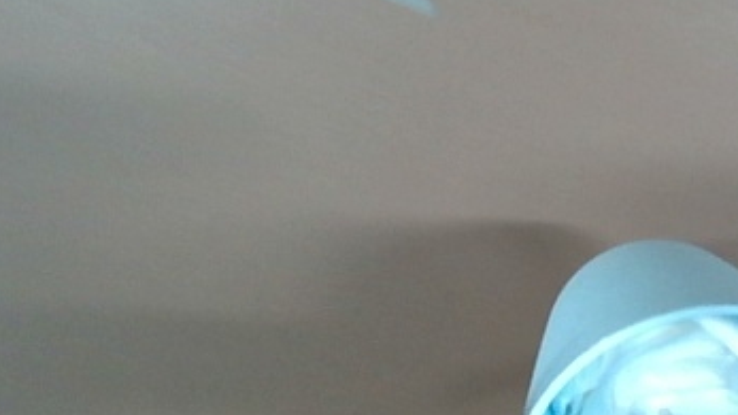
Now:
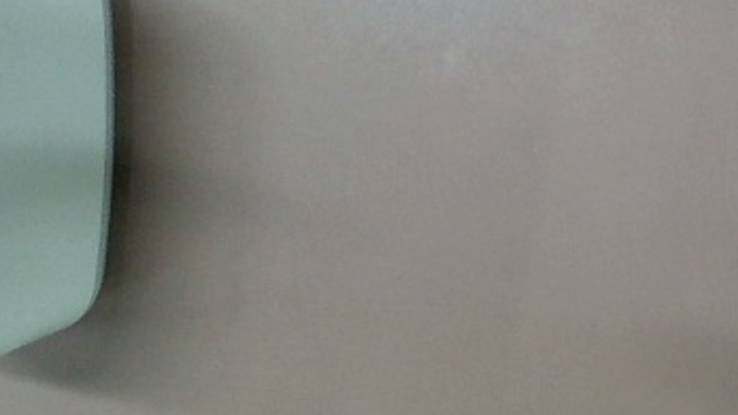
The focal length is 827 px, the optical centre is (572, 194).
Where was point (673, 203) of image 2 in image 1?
[46, 200]
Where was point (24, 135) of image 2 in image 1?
out of view
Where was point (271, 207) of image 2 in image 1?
out of view
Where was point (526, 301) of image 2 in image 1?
out of view
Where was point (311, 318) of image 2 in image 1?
out of view
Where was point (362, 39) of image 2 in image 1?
out of view
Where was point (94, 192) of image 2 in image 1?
out of view
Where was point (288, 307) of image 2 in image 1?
out of view
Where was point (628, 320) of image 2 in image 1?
out of view
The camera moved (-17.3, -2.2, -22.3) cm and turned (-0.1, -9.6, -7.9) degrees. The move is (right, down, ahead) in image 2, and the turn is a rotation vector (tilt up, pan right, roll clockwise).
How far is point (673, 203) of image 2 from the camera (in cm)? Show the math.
Match in image 1: (46, 200)
Lens distortion: small
Corrected for the turn = (46, 200) rotated by (0.1, 9.6, 7.9) degrees = (227, 141)
Disparity in x = 227 - 673 = -446 px
Pixels from centre = 227 - 572 = -345 px
Depth = (focal length * move right - pixels from centre * move ahead) / disparity = (827 * (-17.3) - (-345) * (-22.3)) / (-446) = (-14307.1 - 7693.5) / (-446) = -22000.6 / (-446) = 49.3 cm
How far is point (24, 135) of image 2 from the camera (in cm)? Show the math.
Match in image 1: out of view, so can't triangulate
Depth by eye: about 44.0 cm
